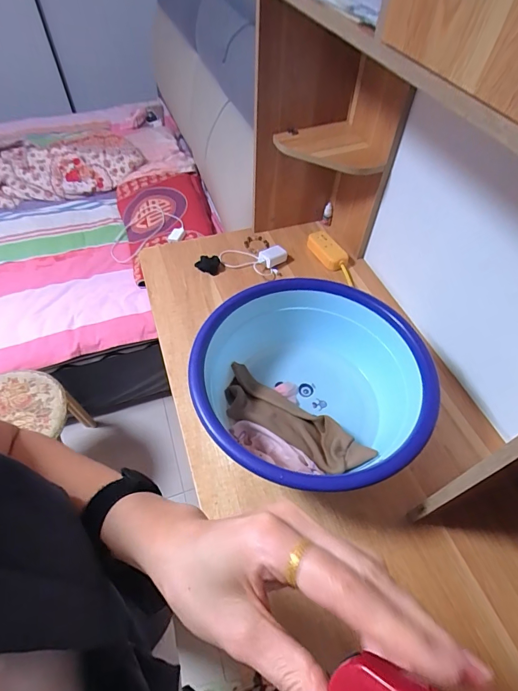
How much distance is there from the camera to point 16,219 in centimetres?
163.3

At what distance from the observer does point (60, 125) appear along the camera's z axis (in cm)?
213.8

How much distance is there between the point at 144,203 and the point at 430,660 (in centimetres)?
164.3

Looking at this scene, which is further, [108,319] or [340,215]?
[108,319]

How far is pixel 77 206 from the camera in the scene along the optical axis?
1669 mm

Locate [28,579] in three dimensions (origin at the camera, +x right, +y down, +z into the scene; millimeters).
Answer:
(-123, 125, 202)

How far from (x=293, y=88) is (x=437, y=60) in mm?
511

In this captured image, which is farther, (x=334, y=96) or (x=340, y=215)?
(x=340, y=215)

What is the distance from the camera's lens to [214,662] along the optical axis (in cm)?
105.6

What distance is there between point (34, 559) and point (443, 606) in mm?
566

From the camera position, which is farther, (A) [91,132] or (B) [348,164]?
(A) [91,132]

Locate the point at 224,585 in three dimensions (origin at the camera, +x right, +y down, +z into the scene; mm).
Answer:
(-16, 113, 177)

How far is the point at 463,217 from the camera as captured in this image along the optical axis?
2.740 feet

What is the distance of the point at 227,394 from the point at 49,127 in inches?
89.57

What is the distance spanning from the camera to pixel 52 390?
1.06m

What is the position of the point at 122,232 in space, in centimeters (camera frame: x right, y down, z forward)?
(-56.7, -46.9, 156.8)

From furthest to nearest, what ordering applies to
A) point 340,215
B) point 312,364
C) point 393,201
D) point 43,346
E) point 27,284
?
point 27,284
point 43,346
point 340,215
point 393,201
point 312,364

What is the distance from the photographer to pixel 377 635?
0.14m

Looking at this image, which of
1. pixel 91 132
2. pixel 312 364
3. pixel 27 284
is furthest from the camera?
pixel 91 132

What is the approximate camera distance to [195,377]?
580 millimetres

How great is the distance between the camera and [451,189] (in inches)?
31.75

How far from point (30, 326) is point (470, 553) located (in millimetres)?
1332

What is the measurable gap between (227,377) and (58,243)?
4.229 ft
